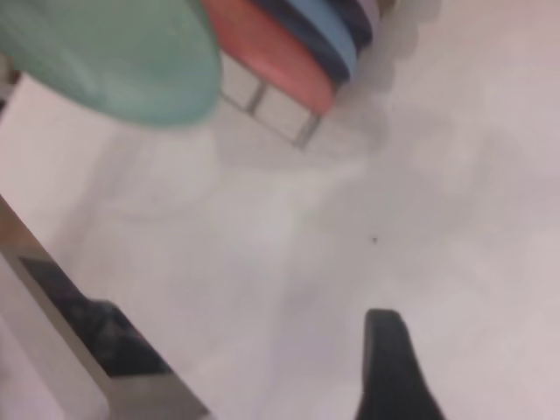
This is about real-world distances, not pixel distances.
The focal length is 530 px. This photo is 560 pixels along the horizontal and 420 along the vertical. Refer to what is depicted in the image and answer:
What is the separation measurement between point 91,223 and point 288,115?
0.32 m

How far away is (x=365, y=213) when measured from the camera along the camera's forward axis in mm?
493

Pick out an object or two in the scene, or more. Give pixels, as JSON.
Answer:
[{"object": "green plate", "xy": [114, 57]}]

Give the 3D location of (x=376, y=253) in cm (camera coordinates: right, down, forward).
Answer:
(9.1, 3.5, 47.9)

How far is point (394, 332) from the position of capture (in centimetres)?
11.1

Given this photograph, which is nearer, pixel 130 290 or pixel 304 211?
pixel 304 211

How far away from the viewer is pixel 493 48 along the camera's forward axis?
1.511 ft

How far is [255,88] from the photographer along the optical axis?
580 millimetres

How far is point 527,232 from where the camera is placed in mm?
416

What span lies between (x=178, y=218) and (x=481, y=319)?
349mm

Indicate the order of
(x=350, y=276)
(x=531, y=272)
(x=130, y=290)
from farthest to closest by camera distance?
(x=130, y=290) > (x=350, y=276) > (x=531, y=272)

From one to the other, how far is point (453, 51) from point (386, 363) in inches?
17.39

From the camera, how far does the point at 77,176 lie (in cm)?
74.3

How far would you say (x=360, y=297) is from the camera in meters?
0.48

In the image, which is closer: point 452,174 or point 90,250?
point 452,174

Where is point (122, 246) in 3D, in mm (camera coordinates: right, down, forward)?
(-190, 39, 662)

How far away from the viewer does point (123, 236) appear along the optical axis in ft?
2.18

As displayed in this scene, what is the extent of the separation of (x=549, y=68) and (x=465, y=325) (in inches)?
8.57
